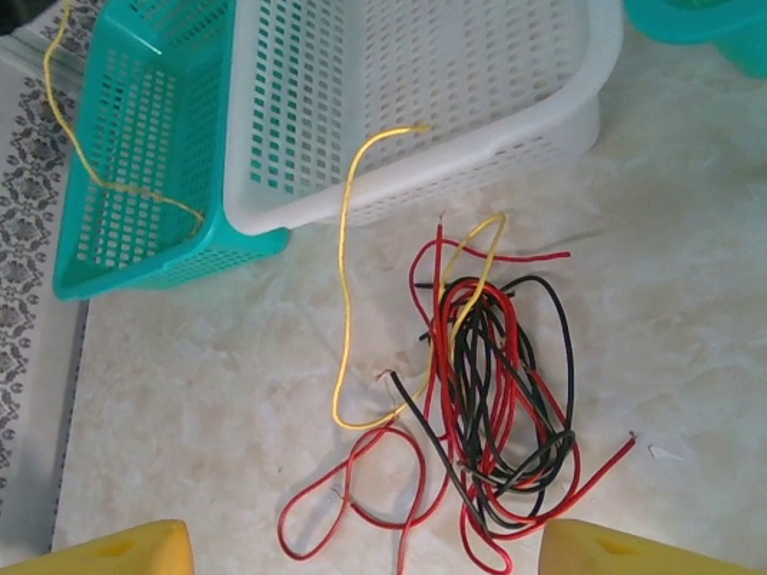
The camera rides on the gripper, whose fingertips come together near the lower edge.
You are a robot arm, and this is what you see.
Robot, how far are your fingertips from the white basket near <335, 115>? 16.9 in.
